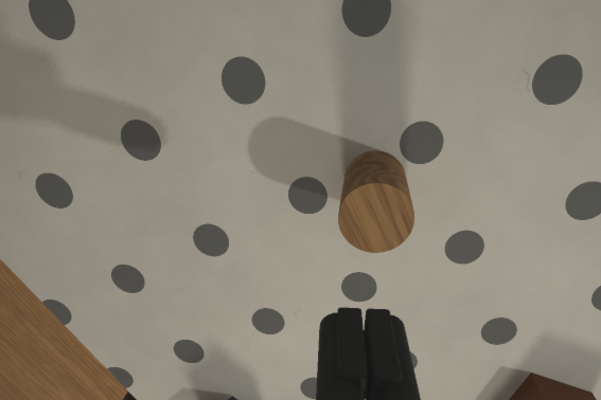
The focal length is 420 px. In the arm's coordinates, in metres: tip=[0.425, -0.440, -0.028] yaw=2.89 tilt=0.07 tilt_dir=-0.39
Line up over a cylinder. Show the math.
Cylinder: at (375, 203)
Spot straight below the gripper: (363, 240)
Gap right in the image ≈ 0.004 m
Gap up in the image ≈ 0.014 m
Image right, in the arm's axes = (cos(yaw), sin(yaw)) = (cos(2.89), sin(2.89)) = (-0.969, 0.249)
Image up, in the arm's axes = (-sin(yaw), cos(yaw)) = (-0.249, -0.969)
Move = gap right * image right + gap up * image up = 0.004 * (-0.969, 0.249) + 0.014 * (-0.249, -0.969) = (-0.007, -0.013) m
Target = tip + move = (0.425, -0.440) + (-0.007, -0.013) = (0.418, -0.453) m
Length of the move = sqrt((-0.007)^2 + (-0.013)^2) = 0.015 m
Already lined up (within 0.02 m)? 0.015 < 0.02, so yes
